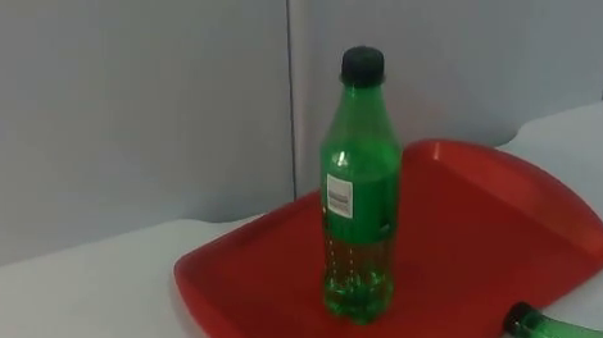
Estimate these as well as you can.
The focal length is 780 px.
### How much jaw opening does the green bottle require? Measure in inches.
2.3 inches

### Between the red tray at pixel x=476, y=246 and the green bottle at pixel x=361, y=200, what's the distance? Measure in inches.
8.5 inches

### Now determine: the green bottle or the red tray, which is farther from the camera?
the red tray

